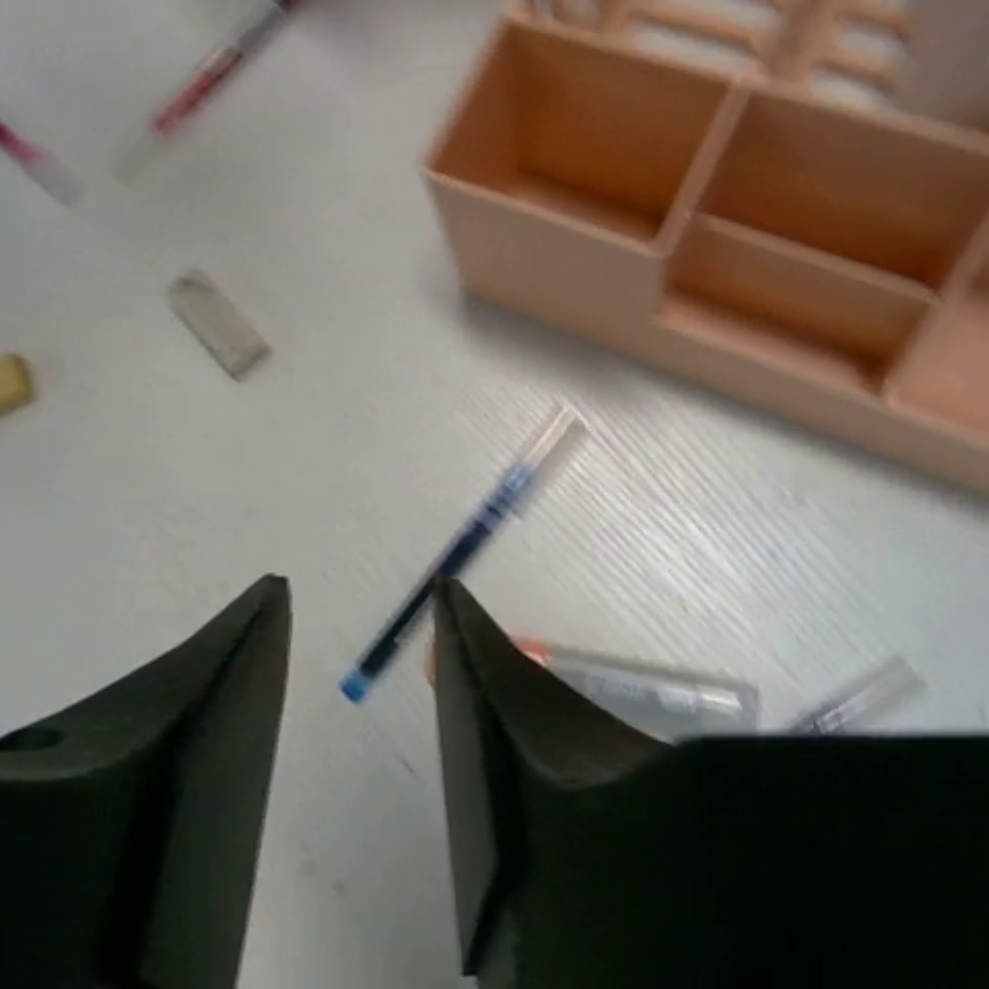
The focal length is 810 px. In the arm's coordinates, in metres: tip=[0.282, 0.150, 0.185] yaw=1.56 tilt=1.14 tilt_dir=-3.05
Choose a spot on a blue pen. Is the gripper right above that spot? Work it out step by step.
Blue pen: pixel (520, 483)
Going straight down, the gripper lands at: (475, 654)
Error right in the image: about 0.019 m
Error up in the image: about 0.067 m
Image right, in the arm's axes = (cos(yaw), sin(yaw)) = (cos(1.56), sin(1.56)) = (0.011, 1.000)
Image up, in the arm's axes = (-sin(yaw), cos(yaw)) = (-1.000, 0.011)
Move = error right * image right + error up * image up = 0.019 * (0.011, 1.000) + 0.067 * (-1.000, 0.011) = (-0.067, 0.020) m
Goal = tip + move = (0.282, 0.150) + (-0.067, 0.020) = (0.215, 0.170) m
Length of the move = sqrt((-0.067)^2 + 0.020^2) = 0.070 m
Lined up (within 0.02 m)? 0.070 >= 0.02, so no
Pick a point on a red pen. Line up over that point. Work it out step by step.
Red pen: pixel (33, 159)
Going straight down, the gripper lands at: (475, 654)
Error right in the image: about -0.224 m
Error up in the image: about 0.252 m
Image right, in the arm's axes = (cos(yaw), sin(yaw)) = (cos(1.56), sin(1.56)) = (0.011, 1.000)
Image up, in the arm's axes = (-sin(yaw), cos(yaw)) = (-1.000, 0.011)
Move = error right * image right + error up * image up = -0.224 * (0.011, 1.000) + 0.252 * (-1.000, 0.011) = (-0.254, -0.221) m
Goal = tip + move = (0.282, 0.150) + (-0.254, -0.221) = (0.028, -0.071) m
Length of the move = sqrt((-0.254)^2 + (-0.221)^2) = 0.337 m
Lined up before the move (within 0.02 m)? 0.337 >= 0.02, so no
